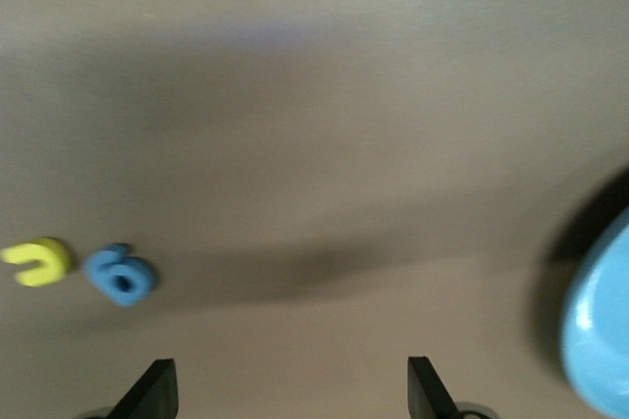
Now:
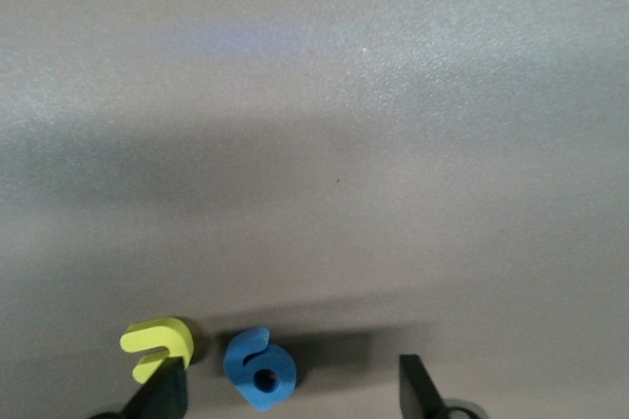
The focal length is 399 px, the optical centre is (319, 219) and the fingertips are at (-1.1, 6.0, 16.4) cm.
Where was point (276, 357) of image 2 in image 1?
[131, 266]
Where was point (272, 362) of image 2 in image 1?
[126, 270]
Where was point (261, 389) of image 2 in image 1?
[121, 290]
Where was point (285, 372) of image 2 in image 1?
[140, 278]
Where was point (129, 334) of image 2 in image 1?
[5, 250]
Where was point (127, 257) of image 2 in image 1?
out of view
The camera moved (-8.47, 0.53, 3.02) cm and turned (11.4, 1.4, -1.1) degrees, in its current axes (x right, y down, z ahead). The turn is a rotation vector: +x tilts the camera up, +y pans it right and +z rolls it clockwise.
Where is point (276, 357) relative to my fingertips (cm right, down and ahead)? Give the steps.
Match in image 1: (131, 266)
Lens distortion: small
Without the rotation = (131, 266) rotated by (-11.4, -1.4, 1.1) degrees = (109, 347)
Disparity in x = 109 - 276 = -167 px
Pixels from centre = 109 - 319 = -210 px
Depth = (focal length · move right - pixels from centre · move ahead) / disparity = (399 · (-8.47) - (-210) · 3.02) / (-167) = (-3379.53 - (-634.2)) / (-167) = -2745.33 / (-167) = 16.4 cm
Right of the camera = (x - centre x) · depth / focal length = (276 - 319) · 16.4 / 399 = -1.8 cm
Down from the camera = (y - centre y) · depth / focal length = (357 - 219) · 16.4 / 399 = 5.7 cm
From the fingertips = (right, down, depth) - fingertips = (-1.8, 5.7, 16.4) - (-1.1, 6.0, 16.4) = (-0.7, -0.3, 0.0) cm
Between the fingers? yes
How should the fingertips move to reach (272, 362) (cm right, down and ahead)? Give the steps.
Match in image 1: (126, 270)
Lens distortion: small
Without the rotation = (126, 270) rotated by (-11.4, -1.4, 1.1) degrees = (103, 351)
Disparity in x = 103 - 272 = -169 px
Pixels from centre = 103 - 319 = -216 px
Depth = (focal length · move right - pixels from centre · move ahead) / disparity = (399 · (-8.47) - (-216) · 3.02) / (-169) = (-3379.53 - (-652.32)) / (-169) = -2727.21 / (-169) = 16.1 cm
Right of the camera = (x - centre x) · depth / focal length = (272 - 319) · 16.1 / 399 = -1.9 cm
Down from the camera = (y - centre y) · depth / focal length = (362 - 219) · 16.1 / 399 = 5.8 cm
From the fingertips = (right, down, depth) - fingertips = (-1.9, 5.8, 16.1) - (-1.1, 6.0, 16.4) = (-0.8, -0.2, -0.3) cm
Between the fingers? yes
